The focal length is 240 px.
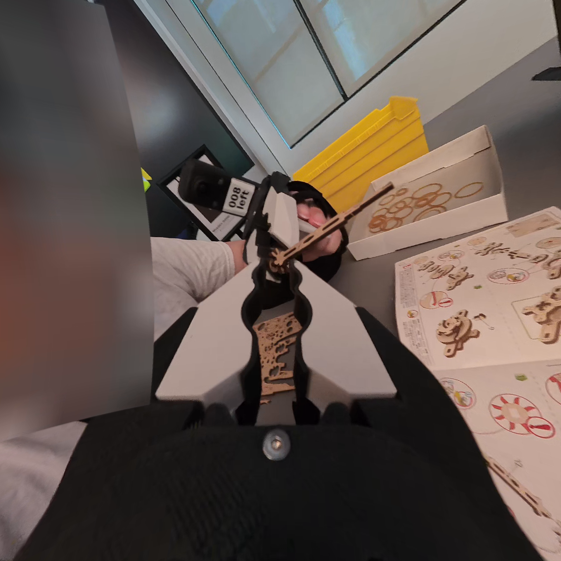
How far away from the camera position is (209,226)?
912 mm

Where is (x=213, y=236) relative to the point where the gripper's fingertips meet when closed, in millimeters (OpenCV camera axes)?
(-261, -160, 769)

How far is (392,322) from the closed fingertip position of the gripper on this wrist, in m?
0.156

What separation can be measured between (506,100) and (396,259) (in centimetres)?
37.8

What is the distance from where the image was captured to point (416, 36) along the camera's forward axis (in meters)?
1.976

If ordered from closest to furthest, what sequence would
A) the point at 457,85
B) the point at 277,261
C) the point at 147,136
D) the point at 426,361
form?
the point at 277,261 → the point at 426,361 → the point at 147,136 → the point at 457,85

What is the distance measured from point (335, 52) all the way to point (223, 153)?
173.5cm

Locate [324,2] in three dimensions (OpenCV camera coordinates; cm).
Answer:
(36.7, -232.5, 196.6)

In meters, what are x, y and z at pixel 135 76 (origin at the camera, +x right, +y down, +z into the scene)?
(-0.747, -1.054, 1.215)

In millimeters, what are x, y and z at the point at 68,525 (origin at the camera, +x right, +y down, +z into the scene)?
(-38, 44, 42)

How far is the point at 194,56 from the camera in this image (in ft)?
7.311

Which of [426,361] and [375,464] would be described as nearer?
[375,464]

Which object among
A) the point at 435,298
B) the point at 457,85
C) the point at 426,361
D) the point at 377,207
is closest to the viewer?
the point at 426,361

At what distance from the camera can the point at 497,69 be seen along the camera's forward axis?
194.7 centimetres

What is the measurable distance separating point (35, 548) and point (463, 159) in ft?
1.654

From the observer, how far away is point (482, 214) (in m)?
0.240

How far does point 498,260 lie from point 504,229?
5.1 cm

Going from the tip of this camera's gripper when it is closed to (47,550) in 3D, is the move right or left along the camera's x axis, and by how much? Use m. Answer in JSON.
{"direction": "left", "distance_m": 0.038}

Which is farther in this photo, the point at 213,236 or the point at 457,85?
the point at 457,85

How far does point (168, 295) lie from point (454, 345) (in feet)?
1.255

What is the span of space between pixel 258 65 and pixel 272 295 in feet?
9.317

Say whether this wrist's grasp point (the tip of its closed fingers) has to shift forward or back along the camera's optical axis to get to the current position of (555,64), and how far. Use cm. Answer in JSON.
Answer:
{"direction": "forward", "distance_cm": 22.4}

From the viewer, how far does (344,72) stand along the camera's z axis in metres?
2.201

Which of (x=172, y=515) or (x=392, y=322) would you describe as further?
(x=392, y=322)

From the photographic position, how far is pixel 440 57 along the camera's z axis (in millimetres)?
1974

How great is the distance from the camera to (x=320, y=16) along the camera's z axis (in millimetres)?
2019

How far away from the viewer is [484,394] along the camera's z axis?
15.4 cm
